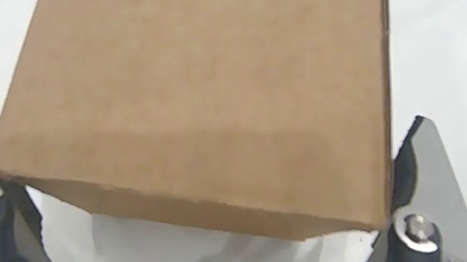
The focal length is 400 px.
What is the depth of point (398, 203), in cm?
9.1
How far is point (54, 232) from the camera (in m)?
0.149
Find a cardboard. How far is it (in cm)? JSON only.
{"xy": [202, 73], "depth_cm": 8.6}
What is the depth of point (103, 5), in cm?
9.3
